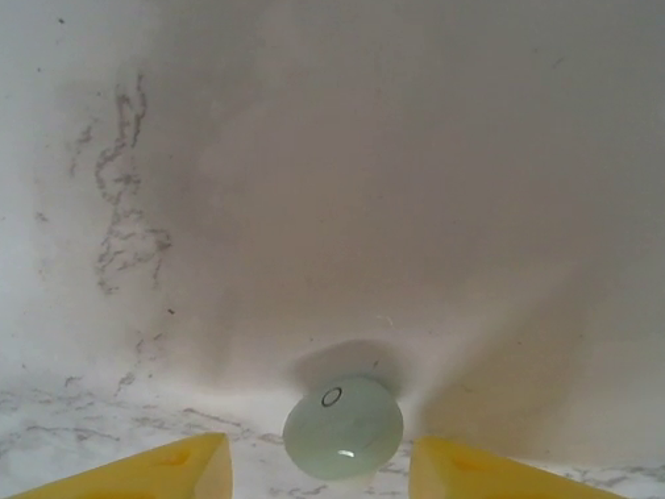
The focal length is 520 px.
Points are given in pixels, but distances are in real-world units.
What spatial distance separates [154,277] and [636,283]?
7.2cm

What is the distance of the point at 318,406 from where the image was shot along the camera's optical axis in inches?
3.41

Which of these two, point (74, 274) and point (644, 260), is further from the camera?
point (74, 274)

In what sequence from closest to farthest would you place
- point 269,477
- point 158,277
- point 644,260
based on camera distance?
point 644,260
point 158,277
point 269,477

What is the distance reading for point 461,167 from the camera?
0.207 ft

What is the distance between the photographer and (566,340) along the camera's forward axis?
74 mm

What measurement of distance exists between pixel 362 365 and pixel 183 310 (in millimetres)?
33

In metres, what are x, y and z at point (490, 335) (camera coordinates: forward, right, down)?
(0.077, 0.023, 0.013)

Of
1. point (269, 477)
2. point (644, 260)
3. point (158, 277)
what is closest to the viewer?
point (644, 260)

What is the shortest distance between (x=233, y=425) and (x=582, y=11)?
0.096 meters

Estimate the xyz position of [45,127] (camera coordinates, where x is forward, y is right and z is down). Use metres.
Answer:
(0.075, -0.042, -0.018)

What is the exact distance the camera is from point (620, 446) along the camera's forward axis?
0.276 ft

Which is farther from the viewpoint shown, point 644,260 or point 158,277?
point 158,277

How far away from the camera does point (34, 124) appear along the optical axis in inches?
2.95

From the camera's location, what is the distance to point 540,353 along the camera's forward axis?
7.7cm

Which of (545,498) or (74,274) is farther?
(74,274)

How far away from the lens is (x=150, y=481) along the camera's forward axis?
71mm

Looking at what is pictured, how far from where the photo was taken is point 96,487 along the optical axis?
2.72 inches

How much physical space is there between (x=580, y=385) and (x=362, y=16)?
6.1 cm

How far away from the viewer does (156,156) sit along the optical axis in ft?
0.239

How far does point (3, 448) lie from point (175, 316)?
0.099 meters

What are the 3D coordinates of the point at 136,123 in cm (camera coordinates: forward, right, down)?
(7.1, -2.7, -1.7)

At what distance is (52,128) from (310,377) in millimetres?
58
